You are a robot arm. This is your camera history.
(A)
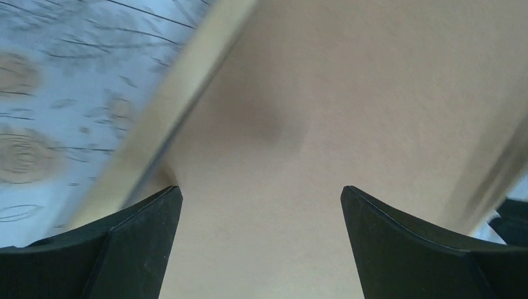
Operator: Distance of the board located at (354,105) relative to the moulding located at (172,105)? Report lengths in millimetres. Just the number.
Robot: 127
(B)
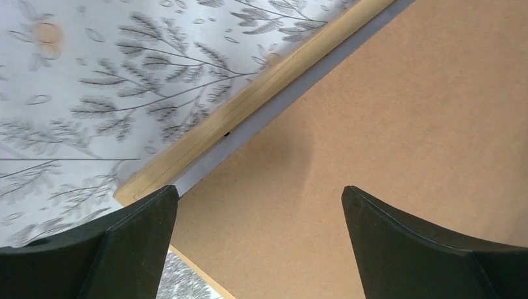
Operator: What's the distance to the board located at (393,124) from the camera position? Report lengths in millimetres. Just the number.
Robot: 226
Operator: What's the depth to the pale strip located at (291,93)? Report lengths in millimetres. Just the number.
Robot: 209
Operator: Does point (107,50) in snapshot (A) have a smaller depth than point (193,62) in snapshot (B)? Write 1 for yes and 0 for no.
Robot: 1
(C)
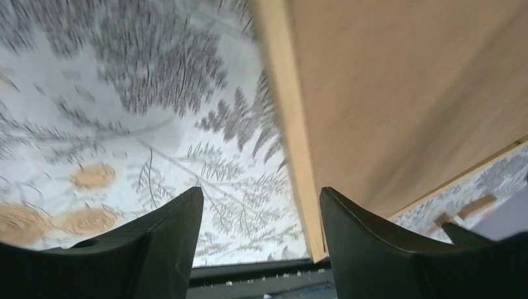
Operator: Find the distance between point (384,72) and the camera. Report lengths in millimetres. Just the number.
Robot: 187
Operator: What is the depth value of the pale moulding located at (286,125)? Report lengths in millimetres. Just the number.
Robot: 179
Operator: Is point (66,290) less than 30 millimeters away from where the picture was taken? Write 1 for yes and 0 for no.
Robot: 0
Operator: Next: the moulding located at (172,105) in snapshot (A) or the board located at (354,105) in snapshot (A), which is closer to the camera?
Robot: moulding
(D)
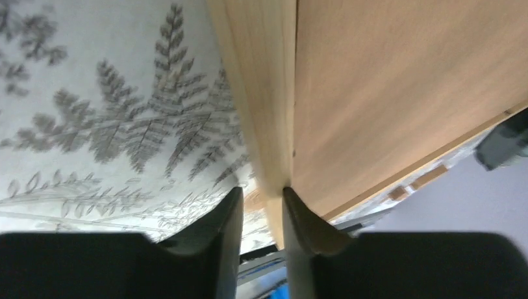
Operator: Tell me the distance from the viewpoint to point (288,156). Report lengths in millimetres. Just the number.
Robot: 141
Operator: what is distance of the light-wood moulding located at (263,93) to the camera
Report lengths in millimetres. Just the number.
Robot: 95
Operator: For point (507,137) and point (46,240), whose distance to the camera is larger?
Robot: point (507,137)
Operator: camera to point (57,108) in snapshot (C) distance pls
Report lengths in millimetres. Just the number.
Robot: 127
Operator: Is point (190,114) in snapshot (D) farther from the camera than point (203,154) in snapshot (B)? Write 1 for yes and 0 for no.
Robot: 0
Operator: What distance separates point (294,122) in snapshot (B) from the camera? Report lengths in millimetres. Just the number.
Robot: 200
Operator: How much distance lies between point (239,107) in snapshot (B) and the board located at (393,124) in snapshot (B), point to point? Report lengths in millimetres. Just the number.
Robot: 126
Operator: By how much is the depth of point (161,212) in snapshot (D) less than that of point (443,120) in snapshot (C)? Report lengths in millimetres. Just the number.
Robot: 124
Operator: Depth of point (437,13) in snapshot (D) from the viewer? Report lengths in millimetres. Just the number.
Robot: 106
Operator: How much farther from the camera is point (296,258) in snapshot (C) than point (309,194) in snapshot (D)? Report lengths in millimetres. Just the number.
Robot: 134
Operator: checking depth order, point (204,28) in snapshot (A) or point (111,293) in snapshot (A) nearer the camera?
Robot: point (111,293) in snapshot (A)
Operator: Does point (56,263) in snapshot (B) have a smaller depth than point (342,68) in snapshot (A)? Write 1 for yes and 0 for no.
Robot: 1
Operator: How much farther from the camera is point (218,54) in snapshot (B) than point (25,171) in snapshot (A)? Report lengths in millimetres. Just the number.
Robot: 55
